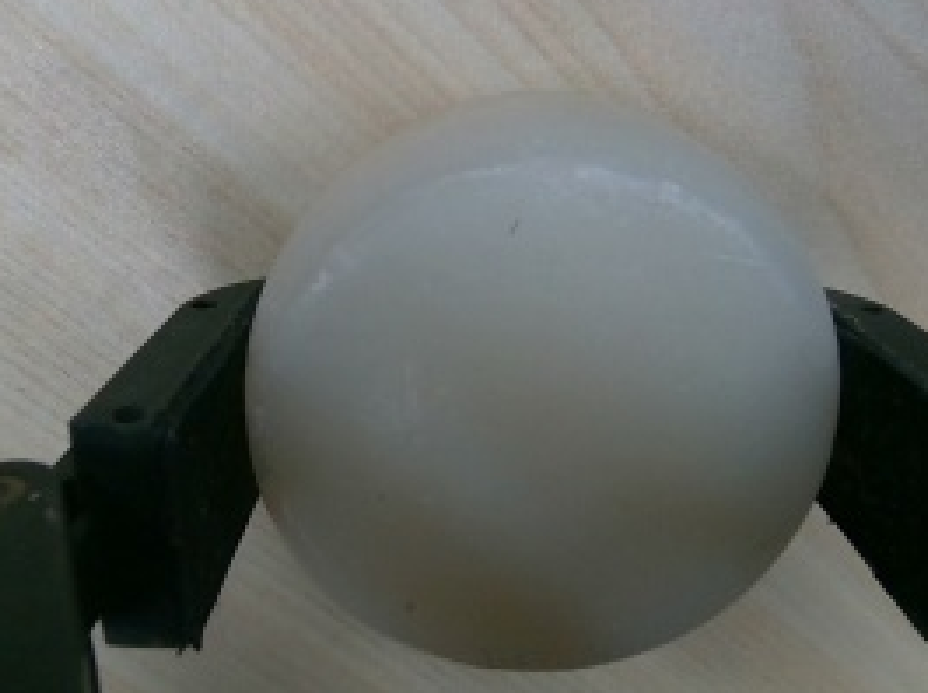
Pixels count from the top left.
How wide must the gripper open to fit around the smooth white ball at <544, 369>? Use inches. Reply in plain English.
The estimated width of the smooth white ball at <544, 369> is 2.5 inches.
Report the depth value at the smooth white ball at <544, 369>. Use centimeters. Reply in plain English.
Measured from the camera, the smooth white ball at <544, 369> is 7.4 centimeters away.
